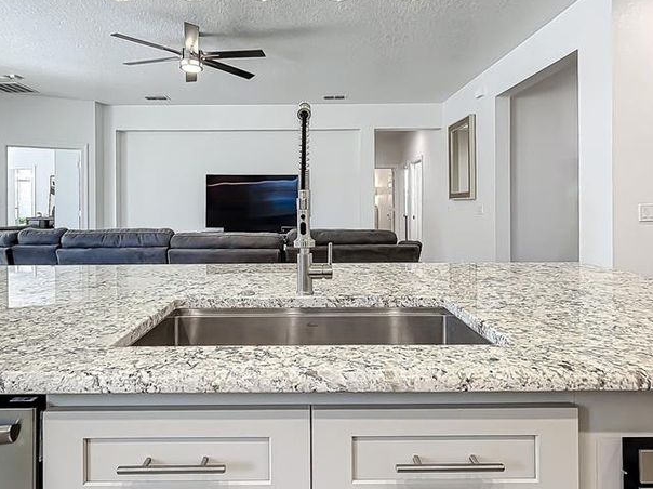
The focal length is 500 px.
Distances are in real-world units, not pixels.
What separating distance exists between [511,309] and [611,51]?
2590mm

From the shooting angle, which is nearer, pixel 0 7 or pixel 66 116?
pixel 0 7

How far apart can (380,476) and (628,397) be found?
15.1 inches

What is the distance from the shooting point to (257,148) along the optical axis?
723 cm

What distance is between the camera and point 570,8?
11.3ft

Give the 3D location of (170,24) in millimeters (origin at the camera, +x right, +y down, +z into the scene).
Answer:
(-1249, -1762, 3857)

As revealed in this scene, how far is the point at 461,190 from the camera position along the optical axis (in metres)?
6.11

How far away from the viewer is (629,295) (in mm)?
1310

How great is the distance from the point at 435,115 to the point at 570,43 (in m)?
3.64

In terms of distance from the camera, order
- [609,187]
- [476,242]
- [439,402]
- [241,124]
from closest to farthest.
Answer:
1. [439,402]
2. [609,187]
3. [476,242]
4. [241,124]

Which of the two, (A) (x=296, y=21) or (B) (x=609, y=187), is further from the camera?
(A) (x=296, y=21)

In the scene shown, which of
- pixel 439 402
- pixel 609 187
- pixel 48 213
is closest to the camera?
pixel 439 402

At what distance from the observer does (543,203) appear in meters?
5.19

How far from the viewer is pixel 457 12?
358 cm

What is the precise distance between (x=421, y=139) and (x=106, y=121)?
4.71 m

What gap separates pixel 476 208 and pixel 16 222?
6682 millimetres

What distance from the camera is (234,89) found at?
6.04m

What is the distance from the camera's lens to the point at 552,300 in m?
1.25

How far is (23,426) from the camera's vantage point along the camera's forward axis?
0.72 meters

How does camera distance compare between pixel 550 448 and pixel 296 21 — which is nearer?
pixel 550 448

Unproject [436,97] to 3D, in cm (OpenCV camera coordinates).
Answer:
(148, -200, 673)

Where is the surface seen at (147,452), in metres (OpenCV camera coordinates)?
(-0.26, 0.30, 0.74)

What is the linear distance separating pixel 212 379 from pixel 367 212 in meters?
6.62
